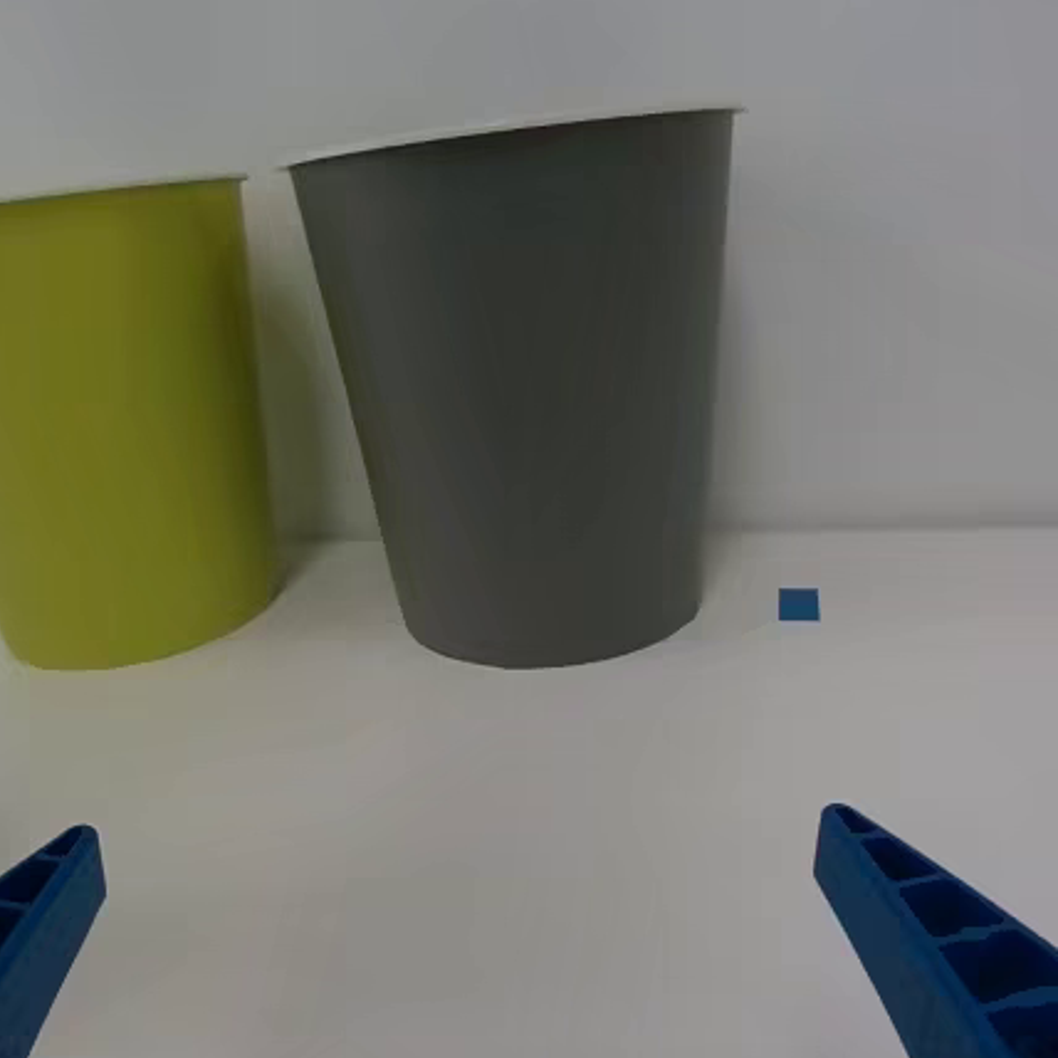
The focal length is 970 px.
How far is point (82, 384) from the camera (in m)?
0.441
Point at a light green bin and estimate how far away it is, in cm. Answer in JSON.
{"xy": [92, 416], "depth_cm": 44.9}
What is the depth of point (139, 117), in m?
0.566
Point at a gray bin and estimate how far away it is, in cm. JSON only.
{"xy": [527, 372], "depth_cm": 39.1}
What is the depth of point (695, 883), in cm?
30.5
